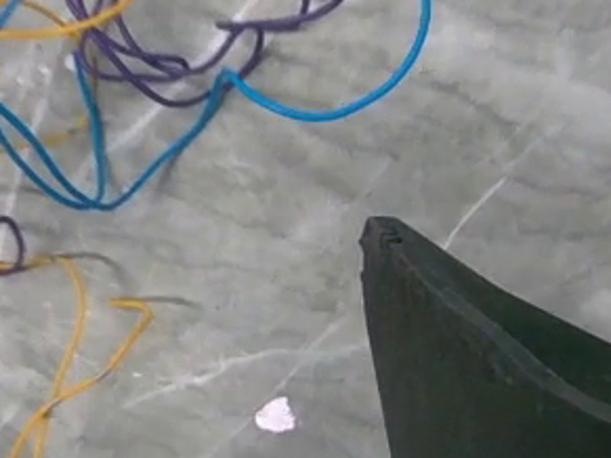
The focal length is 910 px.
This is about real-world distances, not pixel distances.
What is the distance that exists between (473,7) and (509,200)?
0.152ft

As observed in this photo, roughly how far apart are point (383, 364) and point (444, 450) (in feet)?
0.102

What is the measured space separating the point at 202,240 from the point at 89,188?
0.115ft

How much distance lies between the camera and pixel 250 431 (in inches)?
9.34

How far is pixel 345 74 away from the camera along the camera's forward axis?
0.227 metres

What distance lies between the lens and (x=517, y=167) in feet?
0.724

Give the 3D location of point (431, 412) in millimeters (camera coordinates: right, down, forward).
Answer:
(14, 21, 114)

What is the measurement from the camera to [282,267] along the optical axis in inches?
9.18

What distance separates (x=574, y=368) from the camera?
89 mm

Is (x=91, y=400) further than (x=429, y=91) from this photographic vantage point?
Yes

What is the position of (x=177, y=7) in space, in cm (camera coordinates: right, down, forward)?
(-3.4, -5.9, 23.5)

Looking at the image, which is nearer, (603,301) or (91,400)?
(603,301)

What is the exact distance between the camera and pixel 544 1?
0.712 ft

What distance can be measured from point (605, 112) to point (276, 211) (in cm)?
8.0

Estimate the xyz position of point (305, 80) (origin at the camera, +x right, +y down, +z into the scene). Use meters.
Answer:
(0.000, -0.037, 0.229)

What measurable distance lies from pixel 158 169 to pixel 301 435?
0.076 metres

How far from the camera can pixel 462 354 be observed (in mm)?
100

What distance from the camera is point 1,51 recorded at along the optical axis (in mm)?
246

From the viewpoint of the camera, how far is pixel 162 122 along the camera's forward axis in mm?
238

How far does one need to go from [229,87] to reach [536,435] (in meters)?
0.165
